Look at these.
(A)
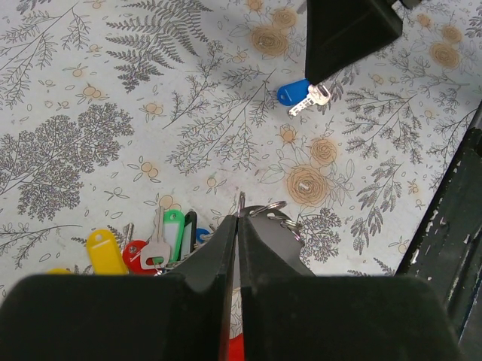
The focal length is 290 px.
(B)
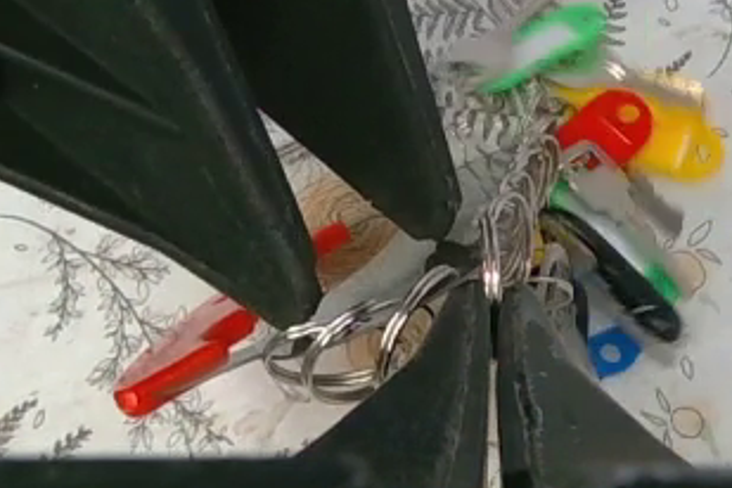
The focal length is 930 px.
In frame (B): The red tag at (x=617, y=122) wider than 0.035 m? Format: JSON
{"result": false}
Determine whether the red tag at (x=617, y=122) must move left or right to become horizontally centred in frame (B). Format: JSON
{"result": "left"}
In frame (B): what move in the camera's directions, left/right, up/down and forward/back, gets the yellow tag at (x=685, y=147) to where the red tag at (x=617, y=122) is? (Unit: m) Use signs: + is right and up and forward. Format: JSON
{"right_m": -0.020, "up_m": 0.008, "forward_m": 0.000}
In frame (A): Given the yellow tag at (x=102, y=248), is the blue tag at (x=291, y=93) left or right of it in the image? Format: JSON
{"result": "right"}
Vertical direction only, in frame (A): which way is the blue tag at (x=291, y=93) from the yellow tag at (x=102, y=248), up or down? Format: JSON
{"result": "up"}
